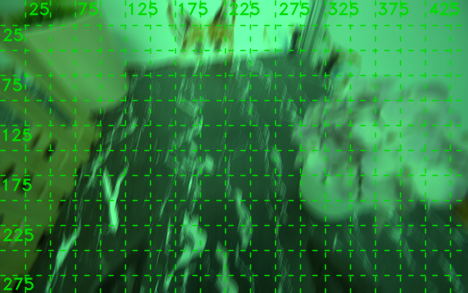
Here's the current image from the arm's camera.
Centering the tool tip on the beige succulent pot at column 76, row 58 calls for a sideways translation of 20.6 cm to the left.
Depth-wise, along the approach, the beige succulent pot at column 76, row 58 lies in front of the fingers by 18.3 cm.
